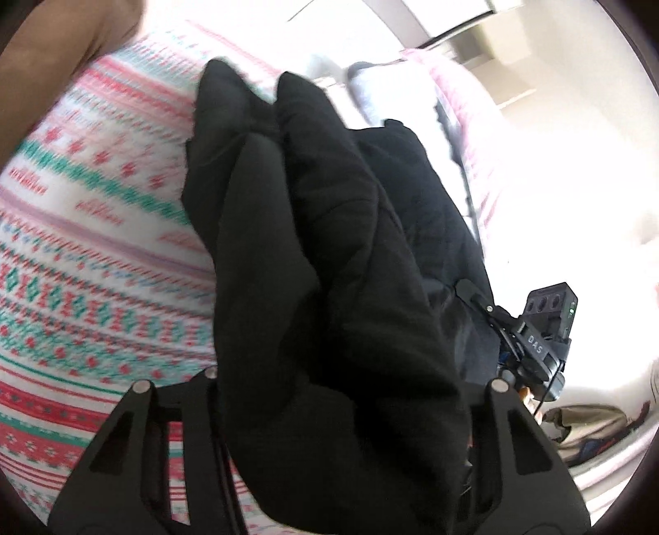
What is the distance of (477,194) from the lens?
56.8 cm

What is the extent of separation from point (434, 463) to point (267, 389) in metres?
0.05

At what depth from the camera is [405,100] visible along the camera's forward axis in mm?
480

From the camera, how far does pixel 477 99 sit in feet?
1.64

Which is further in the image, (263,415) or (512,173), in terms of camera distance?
(512,173)

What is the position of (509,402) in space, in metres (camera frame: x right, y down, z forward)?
(0.065, 0.048, 0.061)

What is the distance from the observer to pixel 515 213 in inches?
23.75

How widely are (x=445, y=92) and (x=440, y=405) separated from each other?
0.69 meters

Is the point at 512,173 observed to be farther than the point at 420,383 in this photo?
Yes

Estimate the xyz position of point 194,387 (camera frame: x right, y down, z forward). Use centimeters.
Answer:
(-4.5, 4.3, 7.4)

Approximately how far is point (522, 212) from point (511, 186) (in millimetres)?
123

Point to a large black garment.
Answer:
(321, 288)

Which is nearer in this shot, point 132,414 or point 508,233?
point 132,414

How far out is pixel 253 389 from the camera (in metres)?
0.07

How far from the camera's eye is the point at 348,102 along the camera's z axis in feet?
1.71

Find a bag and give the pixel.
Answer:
[584,428]

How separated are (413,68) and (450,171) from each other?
29.1 cm

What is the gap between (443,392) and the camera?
65 mm

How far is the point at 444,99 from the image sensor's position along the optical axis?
1.589 ft
